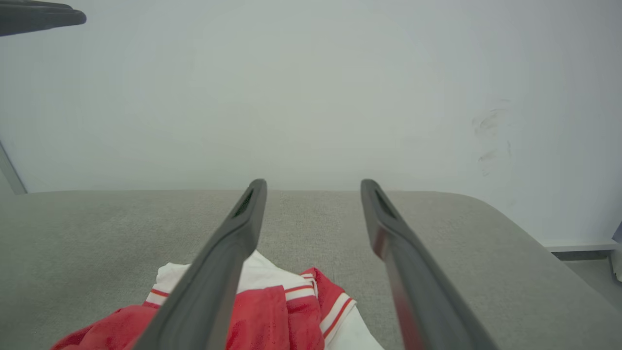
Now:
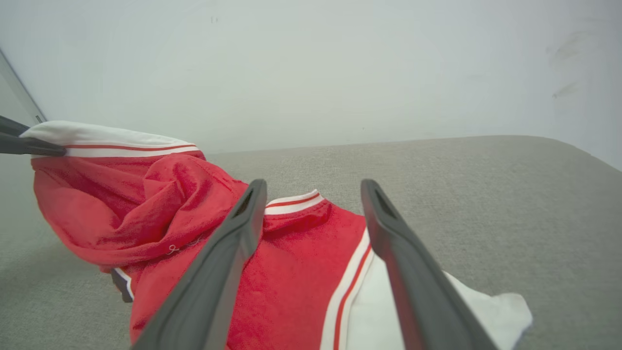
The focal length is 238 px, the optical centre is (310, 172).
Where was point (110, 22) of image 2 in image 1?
[85, 54]
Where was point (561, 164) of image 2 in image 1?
[473, 223]
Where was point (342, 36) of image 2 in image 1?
[304, 94]
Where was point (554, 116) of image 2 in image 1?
[481, 176]
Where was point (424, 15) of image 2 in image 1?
[373, 86]
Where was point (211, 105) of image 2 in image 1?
[176, 141]
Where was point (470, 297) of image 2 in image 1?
[374, 343]
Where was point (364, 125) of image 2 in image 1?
[320, 172]
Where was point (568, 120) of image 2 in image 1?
[493, 180]
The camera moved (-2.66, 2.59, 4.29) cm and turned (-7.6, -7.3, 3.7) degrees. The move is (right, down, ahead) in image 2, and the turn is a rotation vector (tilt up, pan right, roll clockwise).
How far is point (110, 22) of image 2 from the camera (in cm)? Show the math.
Same point in image 1: (85, 54)
Lens distortion: too large to triangulate
Depth ≈ 54.1 cm
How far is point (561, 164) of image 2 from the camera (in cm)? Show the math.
Same point in image 1: (473, 223)
Lens distortion: too large to triangulate
Depth ≈ 30.8 cm
